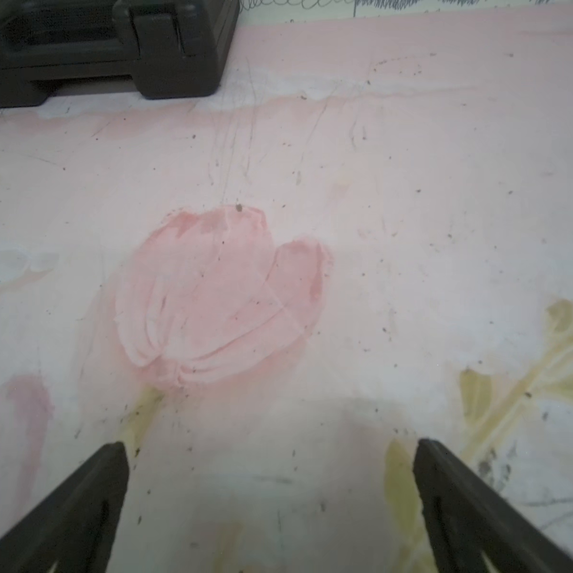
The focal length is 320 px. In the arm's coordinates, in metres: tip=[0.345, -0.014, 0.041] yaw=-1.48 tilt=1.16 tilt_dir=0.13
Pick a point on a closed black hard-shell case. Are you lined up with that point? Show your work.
Closed black hard-shell case: pixel (75, 44)
Going straight down, the gripper lands at: (277, 478)
Error right in the picture ~ -0.150 m
Error up in the picture ~ 0.274 m
Picture right, in the arm's axes = (cos(yaw), sin(yaw)) = (cos(-1.48), sin(-1.48)) = (0.091, -0.996)
Picture up, in the arm's axes = (-sin(yaw), cos(yaw)) = (0.996, 0.091)
Move = error right * picture right + error up * picture up = -0.150 * (0.091, -0.996) + 0.274 * (0.996, 0.091) = (0.259, 0.174) m
Goal = tip + move = (0.345, -0.014) + (0.259, 0.174) = (0.604, 0.160) m
Length of the move = sqrt(0.259**2 + 0.174**2) = 0.312 m
Lined up (within 0.02 m)? 0.312 >= 0.02, so no
